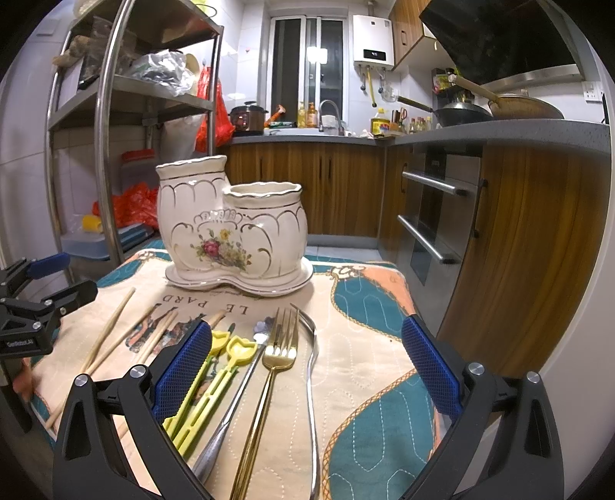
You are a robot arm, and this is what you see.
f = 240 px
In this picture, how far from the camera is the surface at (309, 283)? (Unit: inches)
11.6 inches
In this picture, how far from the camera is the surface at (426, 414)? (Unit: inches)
4.8 inches
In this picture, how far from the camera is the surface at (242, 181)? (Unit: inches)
62.3 inches
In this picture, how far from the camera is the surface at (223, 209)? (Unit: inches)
8.8 inches
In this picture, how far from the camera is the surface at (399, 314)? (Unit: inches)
9.2 inches
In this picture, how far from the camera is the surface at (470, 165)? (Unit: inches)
19.9 inches
